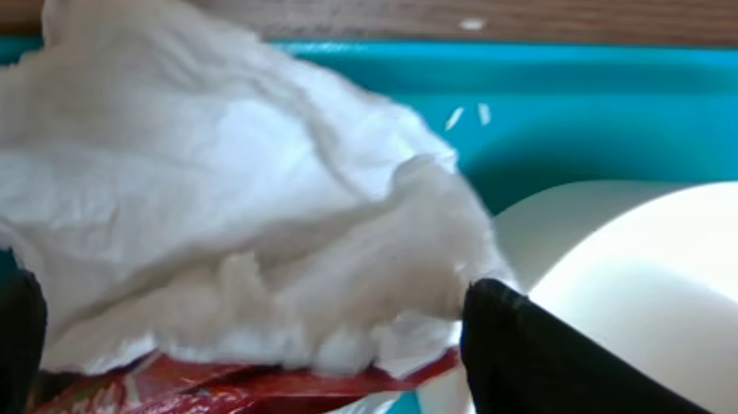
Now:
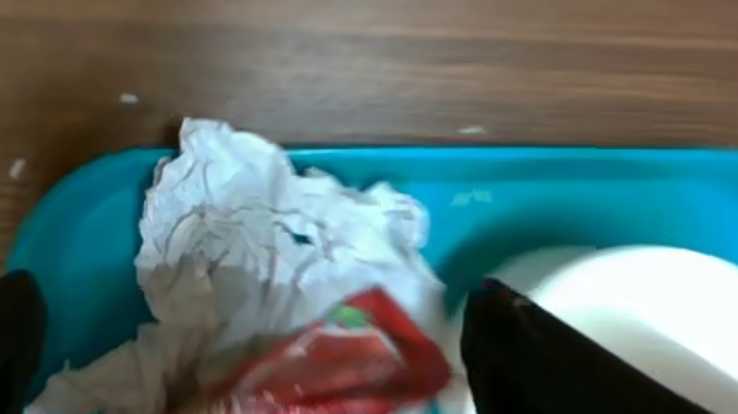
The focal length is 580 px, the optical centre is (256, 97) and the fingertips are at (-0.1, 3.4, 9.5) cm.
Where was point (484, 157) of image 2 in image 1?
[489, 58]
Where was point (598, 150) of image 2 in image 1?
[650, 49]
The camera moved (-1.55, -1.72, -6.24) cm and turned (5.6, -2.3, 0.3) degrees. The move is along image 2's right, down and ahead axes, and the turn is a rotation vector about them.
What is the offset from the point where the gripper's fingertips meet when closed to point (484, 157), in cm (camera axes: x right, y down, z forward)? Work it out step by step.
In image 1: (489, 58)
Lens distortion: small
Corrected for the turn = (489, 58) rotated by (-5.6, 2.3, -0.3) degrees = (516, 113)
Shift in y = 113 - 157 = -44 px
Pixels from centre = 113 - 97 = 16 px
Depth = (focal length · move down - pixels from centre · move ahead) / shift = (580 · (-1.72) - 16 · (-6.24)) / (-44) = (-997.6 - (-99.84)) / (-44) = -897.76 / (-44) = 20.4 cm
Right of the camera = (x - centre x) · depth / focal length = (484 - 256) · 20.4 / 580 = 8.0 cm
Down from the camera = (y - centre y) · depth / focal length = (157 - 97) · 20.4 / 580 = 2.1 cm
Offset = (right, down, depth) - fingertips = (8.0, 2.1, 20.4) - (-0.1, 3.4, 9.5) = (8.1, -1.3, 10.9) cm
Would closing now pinch that exact spot? no
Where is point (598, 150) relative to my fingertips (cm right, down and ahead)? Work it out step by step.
In image 1: (650, 49)
Lens distortion: small
Corrected for the turn = (650, 49) rotated by (-5.6, 2.3, -0.3) degrees = (683, 103)
Shift in x = 683 - 598 = 85 px
Pixels from centre = 683 - 256 = 427 px
Depth = (focal length · move right - pixels from centre · move ahead) / shift = (580 · (-1.55) - 427 · (-6.24)) / 85 = (-899 - (-2664.48)) / 85 = 1765.48 / 85 = 20.8 cm
Right of the camera = (x - centre x) · depth / focal length = (598 - 256) · 20.8 / 580 = 12.3 cm
Down from the camera = (y - centre y) · depth / focal length = (150 - 97) · 20.8 / 580 = 1.9 cm
Offset = (right, down, depth) - fingertips = (12.3, 1.9, 20.8) - (-0.1, 3.4, 9.5) = (12.4, -1.5, 11.3) cm
Would closing now pinch that exact spot? no
